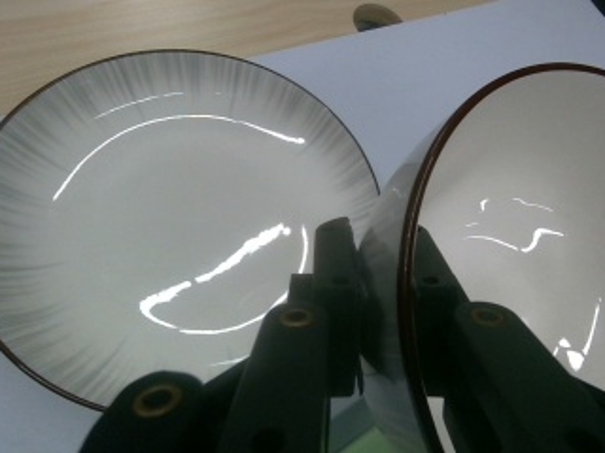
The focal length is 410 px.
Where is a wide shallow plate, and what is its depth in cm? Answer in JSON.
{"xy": [159, 176], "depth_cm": 20.9}
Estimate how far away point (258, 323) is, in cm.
19.4
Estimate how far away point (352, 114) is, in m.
0.266
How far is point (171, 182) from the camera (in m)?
0.210
